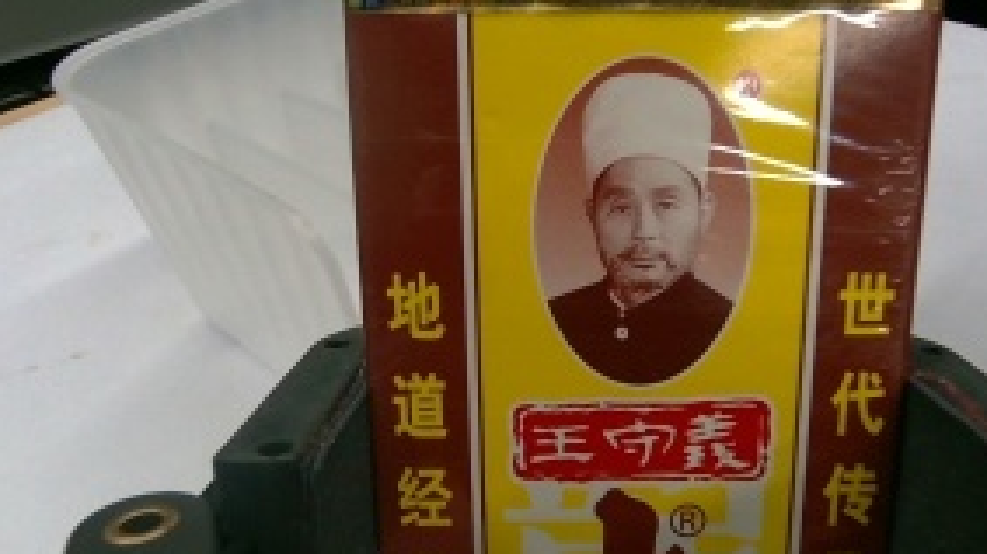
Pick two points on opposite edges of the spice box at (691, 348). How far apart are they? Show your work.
Real size ≈ 5.3 cm
Endpoints: (367, 348), (908, 348)
Size in pixels = 908 − 367 = 541 px
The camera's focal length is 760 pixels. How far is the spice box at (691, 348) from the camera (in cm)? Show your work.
Distance = focal length × real size / size in pixels = 760 × 5.3 / 541 = 7.4 cm
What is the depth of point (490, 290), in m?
0.074
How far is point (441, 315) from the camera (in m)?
0.074
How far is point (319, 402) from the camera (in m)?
0.073
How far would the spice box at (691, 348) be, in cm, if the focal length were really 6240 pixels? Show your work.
Distance = focal length × real size / size in pixels = 6240 × 5.3 / 541 = 61.1 cm
